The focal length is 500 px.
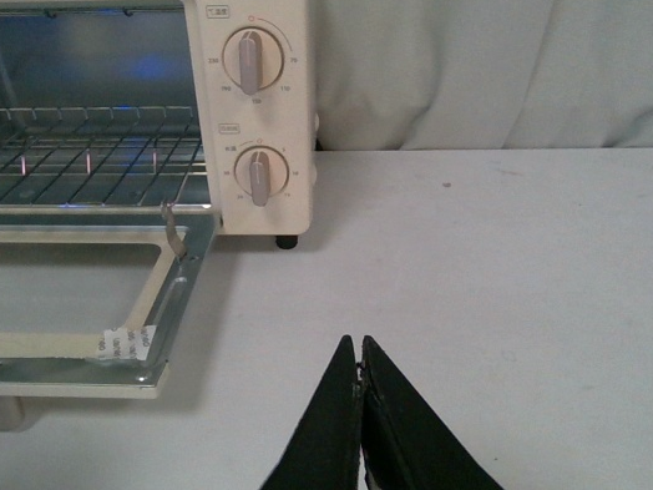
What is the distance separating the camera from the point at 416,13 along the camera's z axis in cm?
46.7

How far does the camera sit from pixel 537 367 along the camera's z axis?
29.8 centimetres

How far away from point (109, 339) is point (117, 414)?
44 mm

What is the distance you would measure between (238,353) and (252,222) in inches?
3.86

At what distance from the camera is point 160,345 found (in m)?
0.246

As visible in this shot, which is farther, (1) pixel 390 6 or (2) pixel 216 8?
(1) pixel 390 6

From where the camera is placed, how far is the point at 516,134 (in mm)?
554

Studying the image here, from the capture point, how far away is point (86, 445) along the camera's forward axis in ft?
0.810

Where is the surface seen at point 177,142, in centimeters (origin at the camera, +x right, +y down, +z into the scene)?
(-14.4, -9.9, 47.3)

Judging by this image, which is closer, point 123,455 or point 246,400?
point 123,455

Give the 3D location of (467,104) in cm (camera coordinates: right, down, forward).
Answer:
(14.8, -14.8, 52.5)

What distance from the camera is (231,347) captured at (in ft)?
1.006

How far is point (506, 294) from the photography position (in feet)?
1.161

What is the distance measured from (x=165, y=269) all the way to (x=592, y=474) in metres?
0.252

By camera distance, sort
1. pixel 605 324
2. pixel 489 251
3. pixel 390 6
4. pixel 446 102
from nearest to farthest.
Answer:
pixel 605 324 → pixel 489 251 → pixel 390 6 → pixel 446 102

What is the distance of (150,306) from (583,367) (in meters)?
0.254

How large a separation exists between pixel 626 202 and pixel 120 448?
1.511 ft

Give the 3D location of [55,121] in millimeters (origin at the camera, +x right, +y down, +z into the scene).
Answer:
(-284, -130, 503)

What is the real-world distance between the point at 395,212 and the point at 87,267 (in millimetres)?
260

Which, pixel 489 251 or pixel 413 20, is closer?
pixel 489 251

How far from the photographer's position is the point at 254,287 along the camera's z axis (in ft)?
1.167

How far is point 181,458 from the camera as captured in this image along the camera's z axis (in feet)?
0.796

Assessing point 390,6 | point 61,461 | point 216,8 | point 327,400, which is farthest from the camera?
point 390,6
